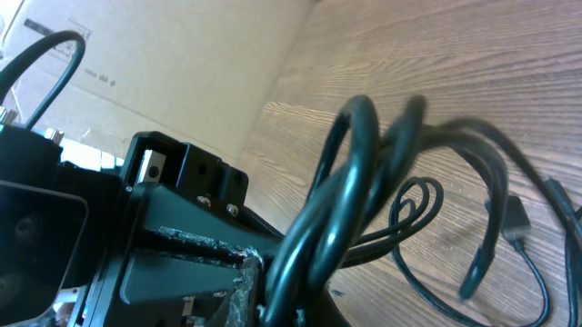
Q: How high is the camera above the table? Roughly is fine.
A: 340 millimeters
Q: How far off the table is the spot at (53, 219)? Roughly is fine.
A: 348 millimeters
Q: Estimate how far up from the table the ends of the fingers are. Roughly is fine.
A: 282 millimeters
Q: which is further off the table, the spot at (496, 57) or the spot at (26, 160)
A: the spot at (26, 160)
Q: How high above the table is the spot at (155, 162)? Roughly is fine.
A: 323 millimeters
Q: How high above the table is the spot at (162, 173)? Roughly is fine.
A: 317 millimeters
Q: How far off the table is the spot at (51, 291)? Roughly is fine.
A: 339 millimeters
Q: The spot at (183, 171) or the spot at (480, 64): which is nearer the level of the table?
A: the spot at (480, 64)
